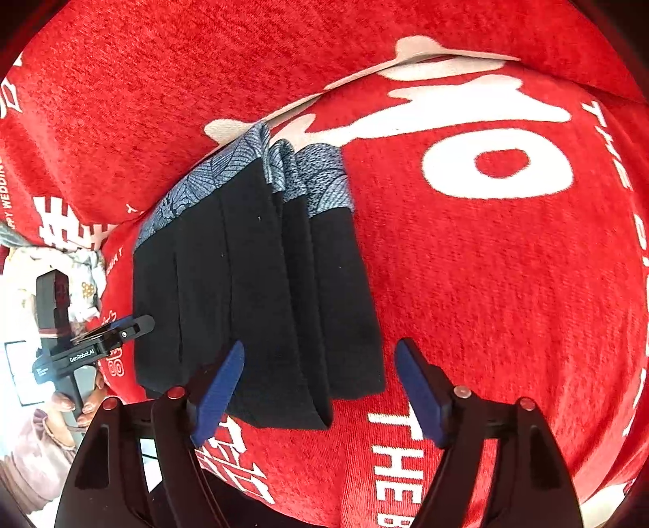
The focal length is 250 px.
As the crow flies, the pants at pixel (252,305) to the surface at (473,243) is 0.14 m.
Seen from the camera, the surface at (408,358) lies at a depth of 0.10 m.
The camera depth at the pants at pixel (252,305) is 0.14 m.
Out of the surface at (222,397) and the surface at (517,243), the one further from the camera is the surface at (517,243).
Taking depth into account, the surface at (517,243) and the surface at (493,229) are 0.02 m apart.
